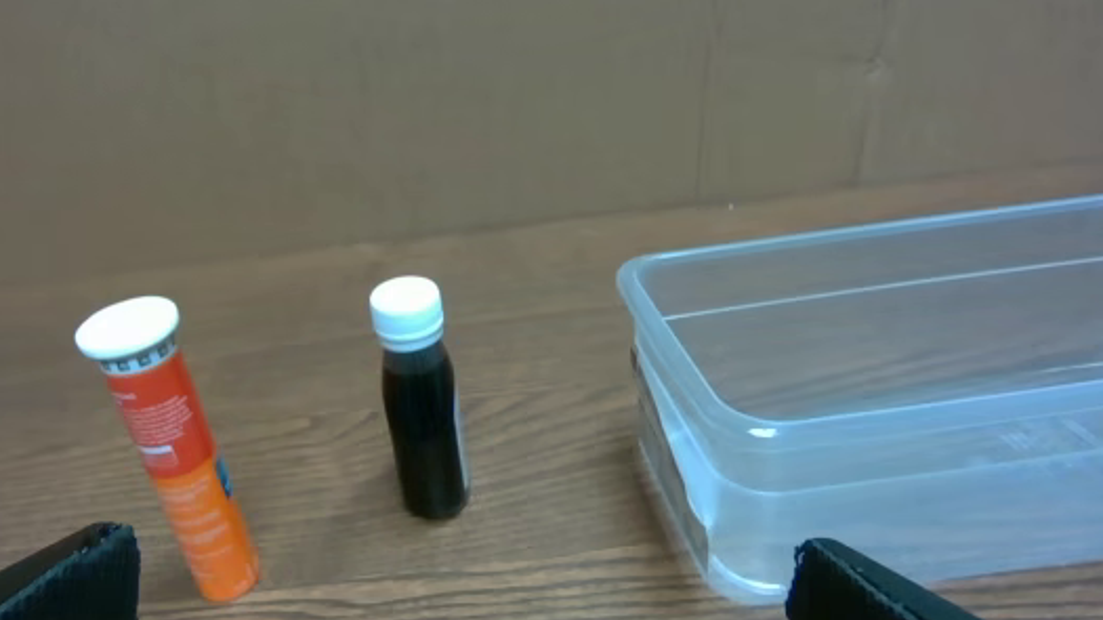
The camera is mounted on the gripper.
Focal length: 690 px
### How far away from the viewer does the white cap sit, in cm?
27.2 cm.

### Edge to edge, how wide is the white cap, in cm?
2.7 cm.

